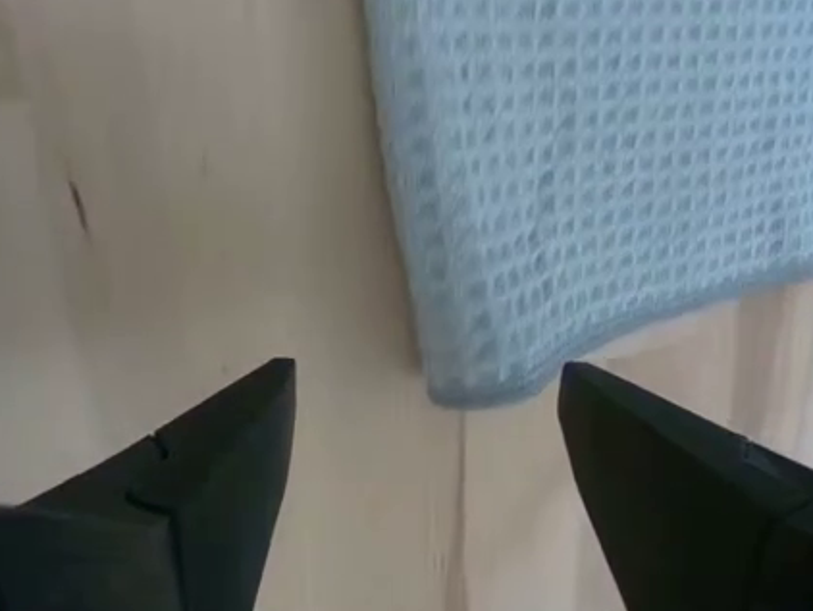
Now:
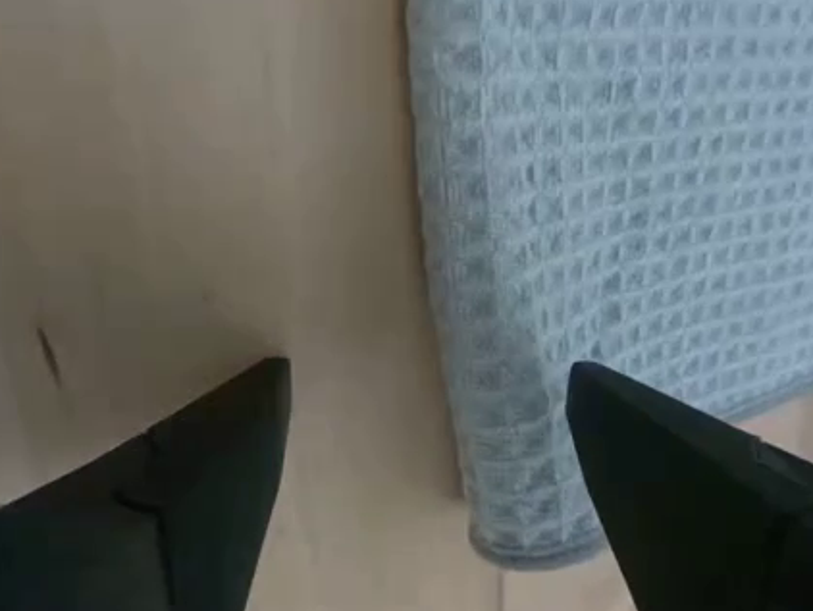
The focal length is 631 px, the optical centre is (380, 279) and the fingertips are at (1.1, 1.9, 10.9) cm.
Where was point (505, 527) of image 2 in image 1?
[453, 373]
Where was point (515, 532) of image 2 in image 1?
[460, 376]
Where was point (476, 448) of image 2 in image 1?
[432, 335]
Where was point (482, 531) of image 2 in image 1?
[435, 382]
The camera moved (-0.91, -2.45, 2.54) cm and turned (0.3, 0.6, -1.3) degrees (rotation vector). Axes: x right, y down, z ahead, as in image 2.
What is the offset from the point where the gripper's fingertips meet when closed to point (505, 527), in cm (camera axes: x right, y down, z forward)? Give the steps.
Same point in image 1: (453, 373)
Lens distortion: small
Without the rotation = (453, 373) rotated by (-0.3, -0.6, 1.3) degrees = (444, 378)
Parallax in y = 378 - 527 = -149 px
Pixels from centre = 378 - 279 = 99 px
Depth = (focal length · move down - pixels from centre · move ahead) / parallax = (631 · (-2.45) - 99 · 2.54) / (-149) = (-1545.95 - 251.46) / (-149) = -1797.41 / (-149) = 12.1 cm
Right of the camera = (x - centre x) · depth / focal length = (505 - 380) · 12.1 / 631 = 2.4 cm
Down from the camera = (y - centre y) · depth / focal length = (527 - 279) · 12.1 / 631 = 4.8 cm
From the fingertips = (right, down, depth) - fingertips = (2.4, 4.8, 12.1) - (1.1, 1.9, 10.9) = (1.3, 2.9, 1.2) cm
Between the fingers? no
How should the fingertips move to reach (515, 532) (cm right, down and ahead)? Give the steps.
Same point in image 1: (460, 376)
Lens distortion: small
Without the rotation = (460, 376) rotated by (-0.3, -0.6, 1.3) degrees = (451, 381)
Parallax in y = 381 - 532 = -151 px
Pixels from centre = 381 - 279 = 102 px
Depth = (focal length · move down - pixels from centre · move ahead) / parallax = (631 · (-2.45) - 102 · 2.54) / (-151) = (-1545.95 - 259.08) / (-151) = -1805.03 / (-151) = 12.0 cm
Right of the camera = (x - centre x) · depth / focal length = (515 - 380) · 12.0 / 631 = 2.6 cm
Down from the camera = (y - centre y) · depth / focal length = (532 - 279) · 12.0 / 631 = 4.8 cm
From the fingertips = (right, down, depth) - fingertips = (2.6, 4.8, 12.0) - (1.1, 1.9, 10.9) = (1.5, 2.9, 1.1) cm
Between the fingers? no
